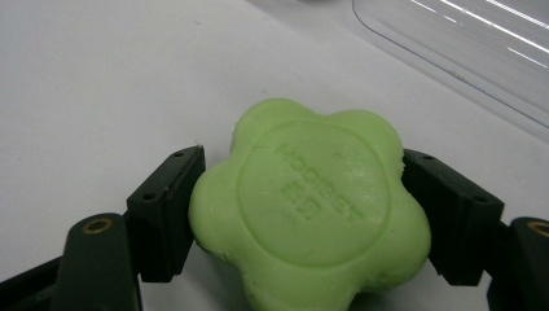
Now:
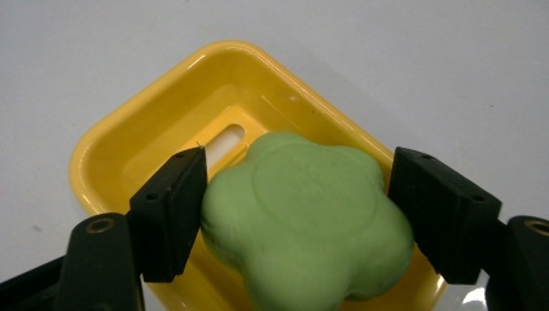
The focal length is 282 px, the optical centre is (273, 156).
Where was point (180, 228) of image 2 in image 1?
on the gripper
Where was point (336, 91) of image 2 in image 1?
out of view
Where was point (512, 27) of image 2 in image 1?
out of view
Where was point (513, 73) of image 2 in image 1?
out of view
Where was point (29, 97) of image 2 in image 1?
out of view
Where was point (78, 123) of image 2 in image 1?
out of view
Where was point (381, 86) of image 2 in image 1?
out of view
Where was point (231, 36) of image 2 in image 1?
out of view
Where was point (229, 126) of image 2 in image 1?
out of view
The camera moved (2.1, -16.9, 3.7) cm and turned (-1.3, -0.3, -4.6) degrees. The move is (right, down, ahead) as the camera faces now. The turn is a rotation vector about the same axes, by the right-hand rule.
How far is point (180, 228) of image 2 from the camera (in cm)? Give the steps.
Same point in image 1: it moves with the camera, so can't triangulate
Estimated depth: about 7.2 cm
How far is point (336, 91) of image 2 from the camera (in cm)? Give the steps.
Same point in image 1: out of view, so can't triangulate
Estimated depth: about 16.0 cm
